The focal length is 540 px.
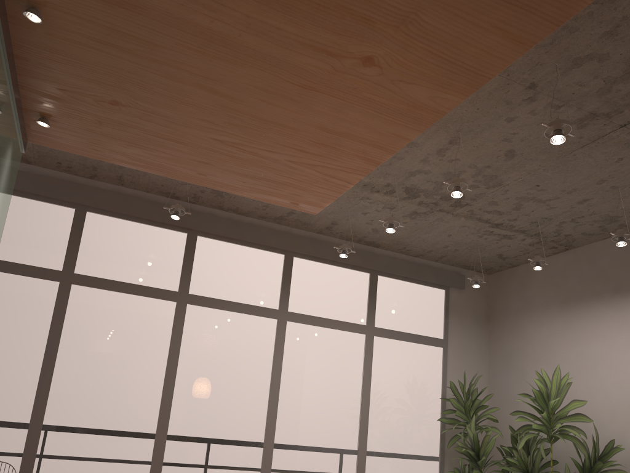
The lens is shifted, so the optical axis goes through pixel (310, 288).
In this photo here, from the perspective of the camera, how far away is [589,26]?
2.67 m

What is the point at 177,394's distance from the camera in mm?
4969

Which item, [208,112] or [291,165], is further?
[291,165]

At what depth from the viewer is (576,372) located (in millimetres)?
5306

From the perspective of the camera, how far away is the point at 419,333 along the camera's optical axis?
6.15m

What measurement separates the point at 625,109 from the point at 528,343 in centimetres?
318

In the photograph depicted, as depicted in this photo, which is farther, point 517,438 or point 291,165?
point 517,438

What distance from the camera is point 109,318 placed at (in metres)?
4.86

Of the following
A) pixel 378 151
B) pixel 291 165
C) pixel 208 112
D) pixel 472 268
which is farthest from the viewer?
pixel 472 268

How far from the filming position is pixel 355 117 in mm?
2239

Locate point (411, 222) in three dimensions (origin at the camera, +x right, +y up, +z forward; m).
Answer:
(0.99, 0.65, 5.33)

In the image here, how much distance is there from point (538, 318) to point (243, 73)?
4846mm

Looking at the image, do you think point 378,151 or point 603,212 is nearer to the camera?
point 378,151

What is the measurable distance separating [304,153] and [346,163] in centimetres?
21

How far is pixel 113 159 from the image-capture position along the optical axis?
2.83 m

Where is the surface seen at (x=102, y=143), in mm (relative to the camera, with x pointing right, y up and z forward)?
(-1024, 714, 2667)

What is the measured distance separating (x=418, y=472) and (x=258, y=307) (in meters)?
2.47

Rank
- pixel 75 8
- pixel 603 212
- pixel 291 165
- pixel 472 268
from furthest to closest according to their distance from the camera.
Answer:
pixel 472 268 > pixel 603 212 > pixel 291 165 > pixel 75 8

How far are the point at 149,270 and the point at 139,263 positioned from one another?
11 cm

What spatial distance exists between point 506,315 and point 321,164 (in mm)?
4384

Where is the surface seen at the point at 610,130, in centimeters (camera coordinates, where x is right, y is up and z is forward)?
(193, 102, 351)

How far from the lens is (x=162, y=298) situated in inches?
200

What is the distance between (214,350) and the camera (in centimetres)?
518
